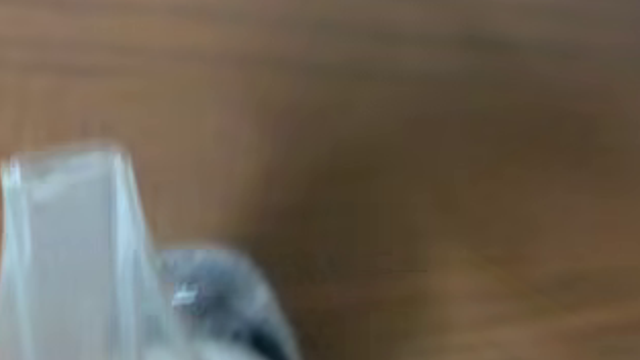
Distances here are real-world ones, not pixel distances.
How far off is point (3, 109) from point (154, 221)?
0.248ft

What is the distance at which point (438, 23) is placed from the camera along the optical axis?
0.824 ft

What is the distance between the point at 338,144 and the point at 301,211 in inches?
1.07

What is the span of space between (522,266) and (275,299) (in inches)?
3.20

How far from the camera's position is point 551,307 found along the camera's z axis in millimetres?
227

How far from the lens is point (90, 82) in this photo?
0.242 m

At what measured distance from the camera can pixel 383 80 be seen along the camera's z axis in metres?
0.245

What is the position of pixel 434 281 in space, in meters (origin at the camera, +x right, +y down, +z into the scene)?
(0.037, 0.034, 0.228)

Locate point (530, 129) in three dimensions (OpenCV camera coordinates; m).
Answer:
(0.069, -0.016, 0.242)

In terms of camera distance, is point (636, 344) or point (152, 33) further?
point (152, 33)

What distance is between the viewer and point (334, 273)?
0.227 m

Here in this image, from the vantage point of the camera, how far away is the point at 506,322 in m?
0.225

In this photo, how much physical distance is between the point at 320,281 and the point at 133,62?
107 mm

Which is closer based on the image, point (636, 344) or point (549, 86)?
point (636, 344)

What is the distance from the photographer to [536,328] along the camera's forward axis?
22.5 cm

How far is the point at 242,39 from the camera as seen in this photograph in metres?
0.248

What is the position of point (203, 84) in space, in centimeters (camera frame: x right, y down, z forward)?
(-4.3, -3.5, 24.3)

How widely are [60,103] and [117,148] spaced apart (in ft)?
0.097

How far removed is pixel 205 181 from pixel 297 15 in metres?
0.071

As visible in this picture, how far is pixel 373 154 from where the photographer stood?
0.782 ft
